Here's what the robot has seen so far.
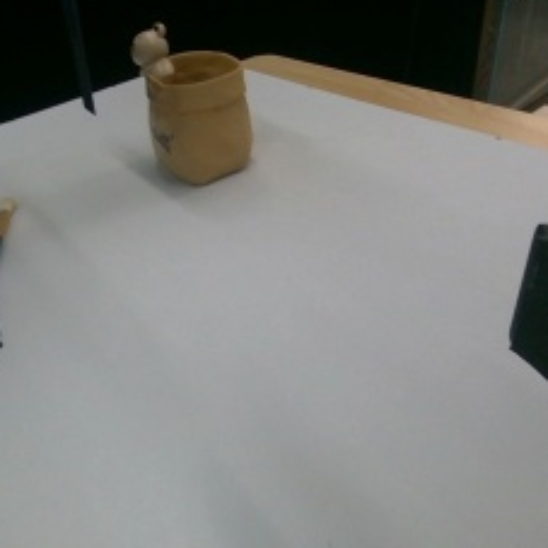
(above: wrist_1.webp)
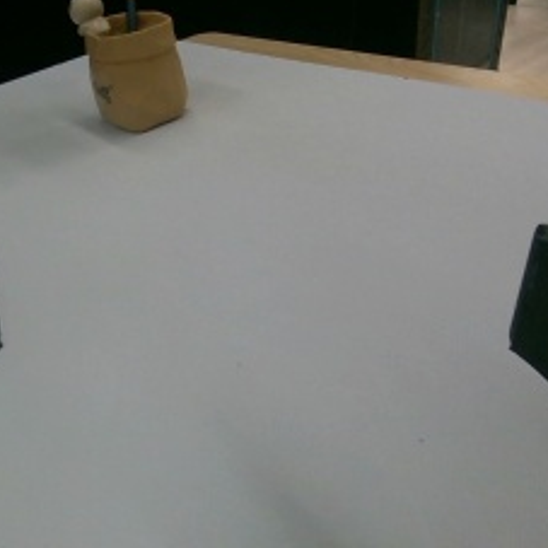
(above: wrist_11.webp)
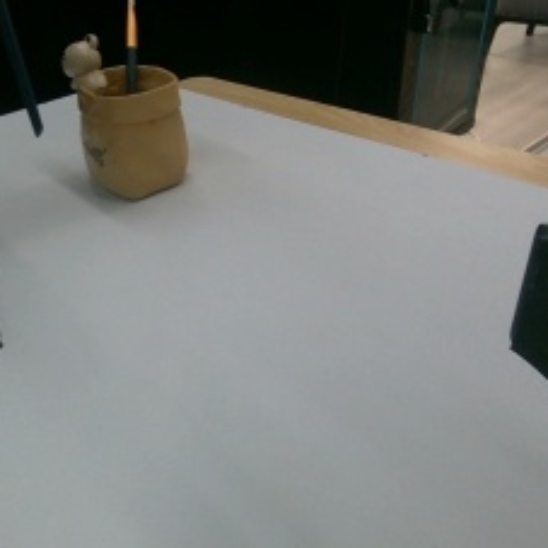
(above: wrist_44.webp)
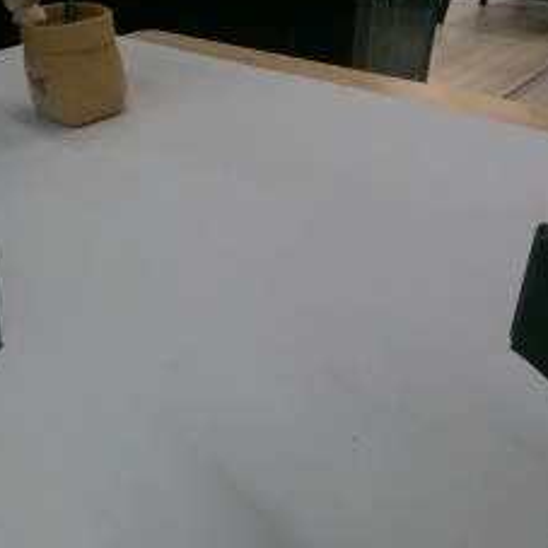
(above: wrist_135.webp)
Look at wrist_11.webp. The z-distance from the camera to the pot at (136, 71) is forty centimetres.
